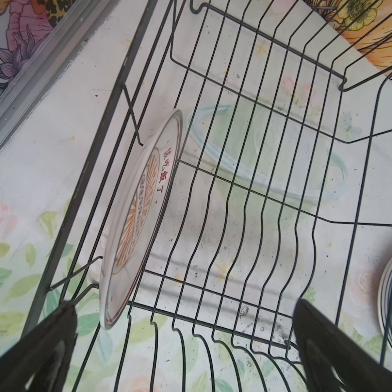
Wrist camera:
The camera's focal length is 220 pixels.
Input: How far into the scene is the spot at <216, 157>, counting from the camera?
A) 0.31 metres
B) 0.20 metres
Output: A)
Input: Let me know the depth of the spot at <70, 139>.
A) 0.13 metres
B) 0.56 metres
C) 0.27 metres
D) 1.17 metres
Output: C)
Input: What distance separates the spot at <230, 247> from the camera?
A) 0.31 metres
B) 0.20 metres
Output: A)
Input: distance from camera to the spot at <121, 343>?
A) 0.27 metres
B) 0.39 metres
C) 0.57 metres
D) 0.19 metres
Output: A)
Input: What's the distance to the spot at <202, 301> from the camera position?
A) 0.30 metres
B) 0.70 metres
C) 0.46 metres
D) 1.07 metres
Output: A)
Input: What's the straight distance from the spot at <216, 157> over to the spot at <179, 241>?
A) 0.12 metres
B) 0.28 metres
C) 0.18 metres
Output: A)
